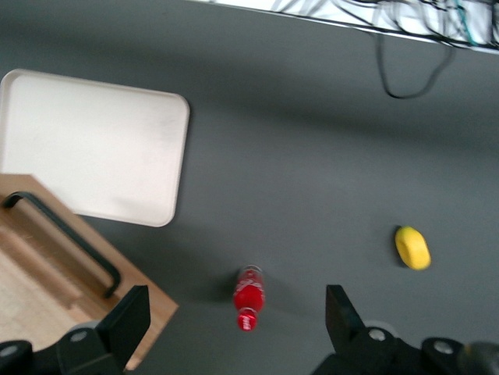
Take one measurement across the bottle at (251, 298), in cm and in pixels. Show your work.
True size ≈ 5.3 cm
Edges: (233, 298), (264, 298)
Apparent size = 264 − 233 = 31 px
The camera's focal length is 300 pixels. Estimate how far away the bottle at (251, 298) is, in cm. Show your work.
Distance from the camera = focal length × true size ÷ apparent size = 300 × 5.3 ÷ 31 = 51.3 cm
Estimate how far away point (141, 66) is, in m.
0.60
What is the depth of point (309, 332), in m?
0.63
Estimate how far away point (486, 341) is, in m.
0.62
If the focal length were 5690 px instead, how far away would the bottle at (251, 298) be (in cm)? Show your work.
Distance from the camera = focal length × true size ÷ apparent size = 5690 × 5.3 ÷ 31 = 972.8 cm
